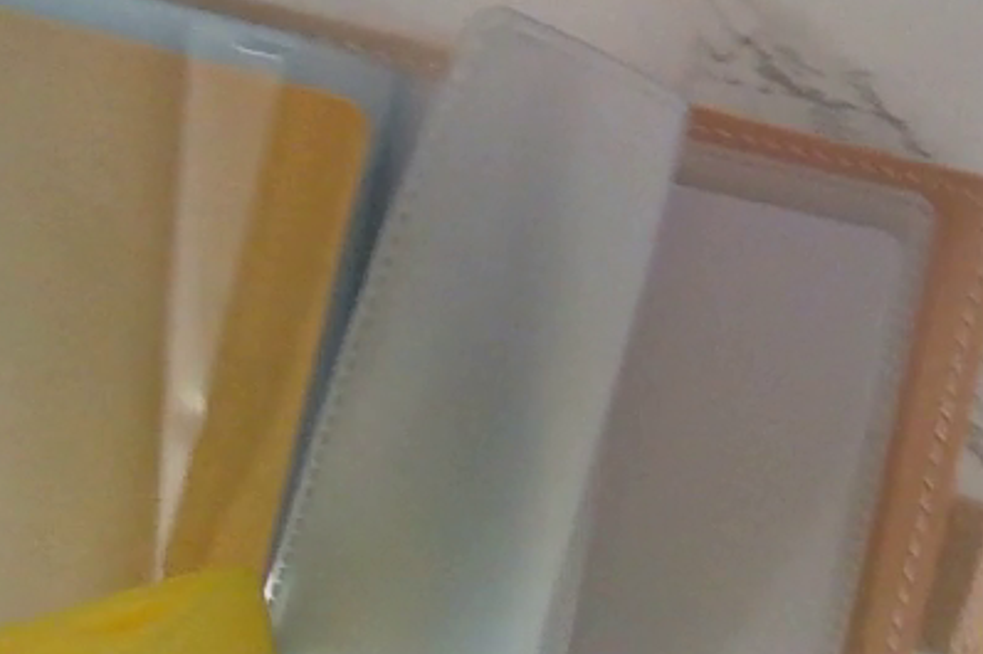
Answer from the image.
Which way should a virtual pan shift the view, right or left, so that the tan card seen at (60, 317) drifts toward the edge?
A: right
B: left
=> A: right
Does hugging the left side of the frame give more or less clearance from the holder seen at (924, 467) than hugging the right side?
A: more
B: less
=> A: more
